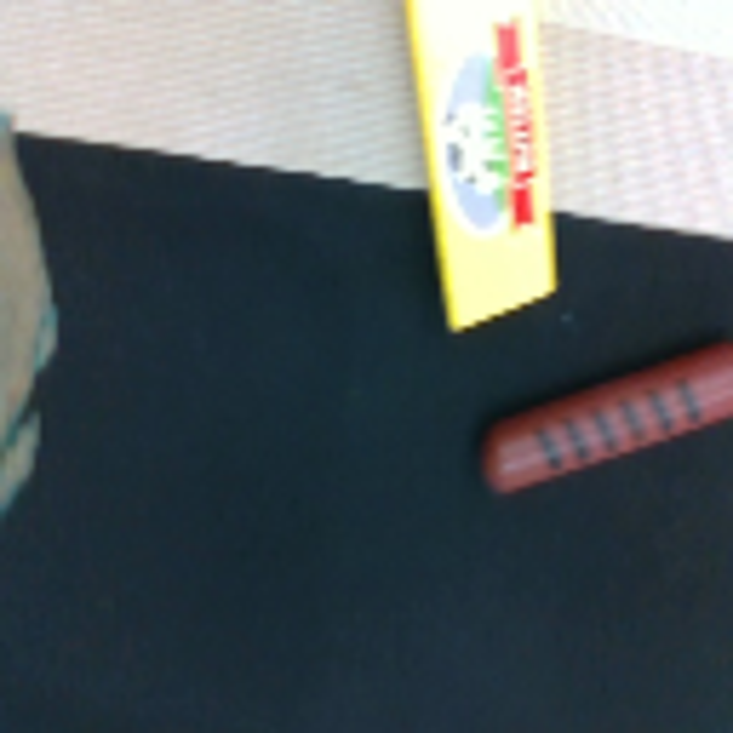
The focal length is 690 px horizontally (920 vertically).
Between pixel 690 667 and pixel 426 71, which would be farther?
pixel 690 667

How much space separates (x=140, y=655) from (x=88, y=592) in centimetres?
3.1

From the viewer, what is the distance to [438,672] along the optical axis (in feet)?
0.995

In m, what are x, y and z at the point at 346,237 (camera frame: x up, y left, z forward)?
(0.035, 0.006, 0.240)

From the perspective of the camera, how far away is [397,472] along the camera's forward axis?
10.69 inches

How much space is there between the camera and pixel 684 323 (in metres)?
0.250

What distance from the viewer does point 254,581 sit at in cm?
28.9

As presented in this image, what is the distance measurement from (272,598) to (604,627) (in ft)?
0.456

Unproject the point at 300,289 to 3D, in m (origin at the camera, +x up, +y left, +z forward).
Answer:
(0.022, 0.023, 0.247)

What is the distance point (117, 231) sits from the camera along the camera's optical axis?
0.240m

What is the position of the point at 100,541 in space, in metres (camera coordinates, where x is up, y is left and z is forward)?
(-0.050, 0.106, 0.282)

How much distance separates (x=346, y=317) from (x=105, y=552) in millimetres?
124

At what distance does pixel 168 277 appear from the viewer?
0.245m

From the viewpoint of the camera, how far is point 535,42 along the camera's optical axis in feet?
0.691

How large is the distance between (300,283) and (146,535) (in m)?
0.103

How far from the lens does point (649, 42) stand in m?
0.215

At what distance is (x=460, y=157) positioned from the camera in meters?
0.216

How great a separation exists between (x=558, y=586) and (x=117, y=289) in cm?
19.3

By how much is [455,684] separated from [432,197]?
16.7 cm
